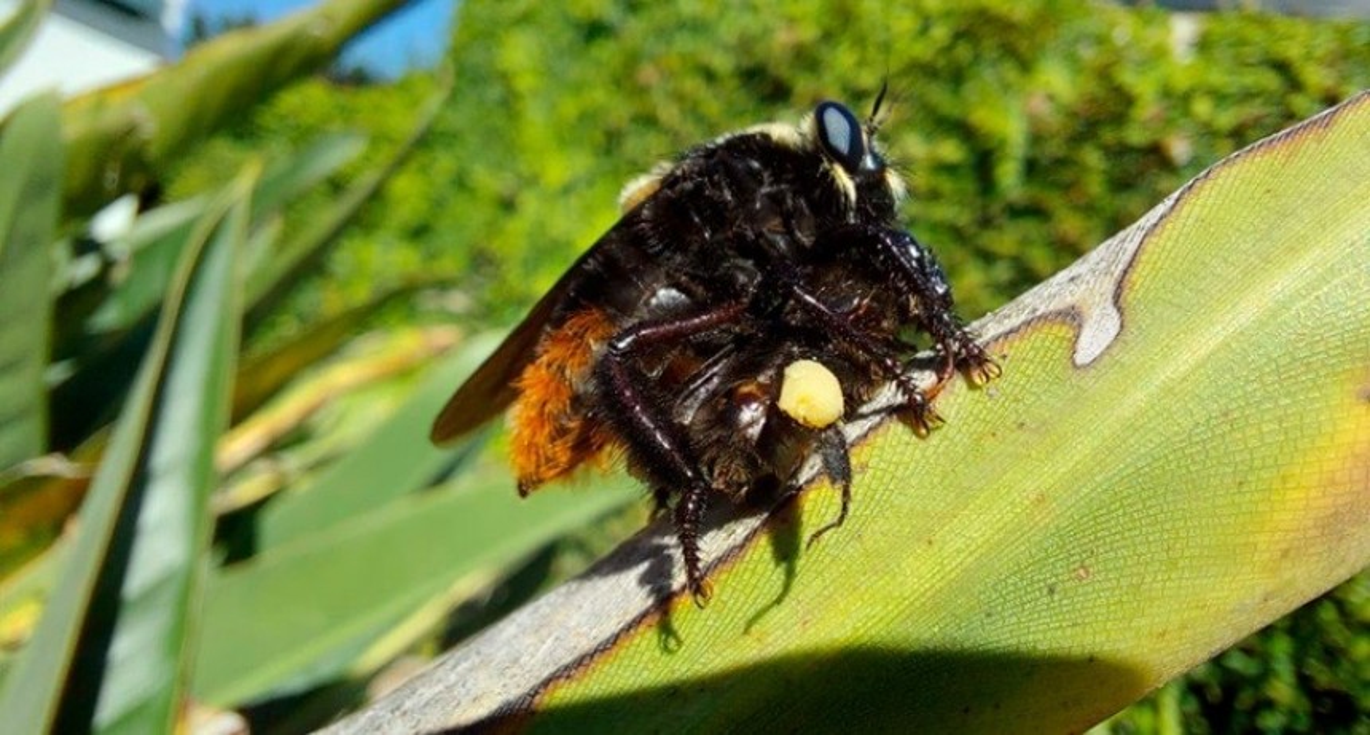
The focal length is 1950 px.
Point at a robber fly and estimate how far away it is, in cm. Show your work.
Location: (724, 322)
Edge pixels: (437, 442), (896, 217)
Size in pixels = √((896 − 437)² + (442 − 217)²) = 511 px
True size ≈ 2.7 cm
Depth = focal length × true size / size in pixels = 1950 × 2.7 / 511 = 10.3 cm
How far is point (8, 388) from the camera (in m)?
0.15
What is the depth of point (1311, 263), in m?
0.08
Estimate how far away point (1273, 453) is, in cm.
7.8
